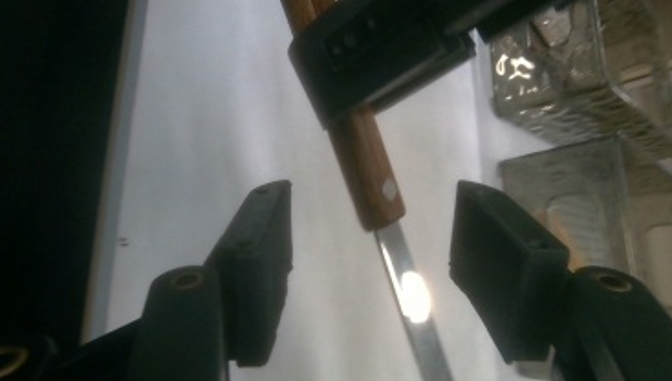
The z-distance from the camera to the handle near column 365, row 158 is 10.7 centimetres.
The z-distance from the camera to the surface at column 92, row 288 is 11.9 centimetres.
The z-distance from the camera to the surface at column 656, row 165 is 31.3 centimetres.
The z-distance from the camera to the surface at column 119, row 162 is 12.8 centimetres.
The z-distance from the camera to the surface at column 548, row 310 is 7.2 centimetres.
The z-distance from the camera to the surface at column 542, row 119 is 30.7 centimetres.
